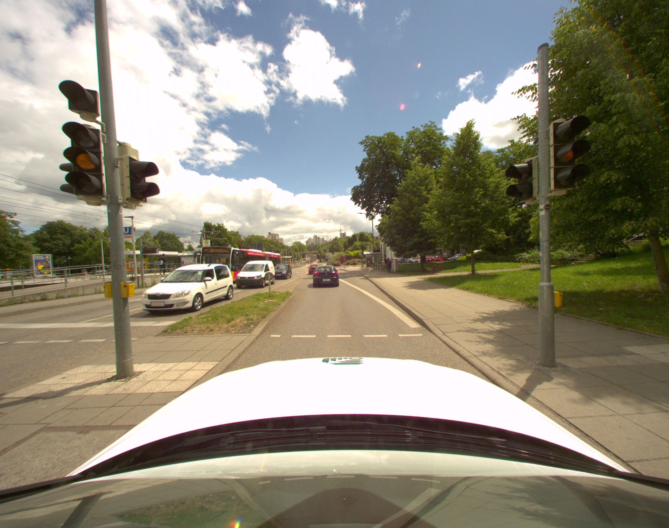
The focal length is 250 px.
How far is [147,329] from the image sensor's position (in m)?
6.17

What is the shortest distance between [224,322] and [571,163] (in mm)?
6796

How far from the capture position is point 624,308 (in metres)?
5.35

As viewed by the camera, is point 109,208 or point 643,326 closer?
point 109,208

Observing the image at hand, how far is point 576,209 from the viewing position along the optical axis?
5603mm

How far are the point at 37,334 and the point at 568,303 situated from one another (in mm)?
13084

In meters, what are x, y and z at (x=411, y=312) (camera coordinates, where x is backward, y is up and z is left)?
(-7.09, -1.40, -2.06)

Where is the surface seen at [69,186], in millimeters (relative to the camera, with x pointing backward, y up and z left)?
(-3195, 956, 3449)

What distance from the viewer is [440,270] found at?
23.0 metres

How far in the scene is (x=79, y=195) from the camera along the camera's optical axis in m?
3.23

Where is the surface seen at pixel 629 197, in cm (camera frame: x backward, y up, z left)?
(-550, 141, -639)

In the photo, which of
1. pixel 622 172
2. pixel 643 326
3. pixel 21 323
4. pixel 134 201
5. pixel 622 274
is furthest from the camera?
pixel 622 274

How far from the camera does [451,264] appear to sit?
2753cm

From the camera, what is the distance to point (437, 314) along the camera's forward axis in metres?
6.59

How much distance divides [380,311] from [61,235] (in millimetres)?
79201

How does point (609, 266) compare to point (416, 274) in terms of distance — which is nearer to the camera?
point (609, 266)

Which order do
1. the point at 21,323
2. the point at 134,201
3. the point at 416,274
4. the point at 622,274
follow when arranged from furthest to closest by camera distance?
the point at 416,274 → the point at 622,274 → the point at 21,323 → the point at 134,201

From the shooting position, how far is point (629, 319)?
15.7ft

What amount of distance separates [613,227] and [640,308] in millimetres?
1796

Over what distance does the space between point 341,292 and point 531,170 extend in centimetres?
1042

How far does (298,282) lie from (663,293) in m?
18.2

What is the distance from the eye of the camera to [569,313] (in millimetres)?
5685

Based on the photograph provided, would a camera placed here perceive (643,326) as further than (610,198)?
No
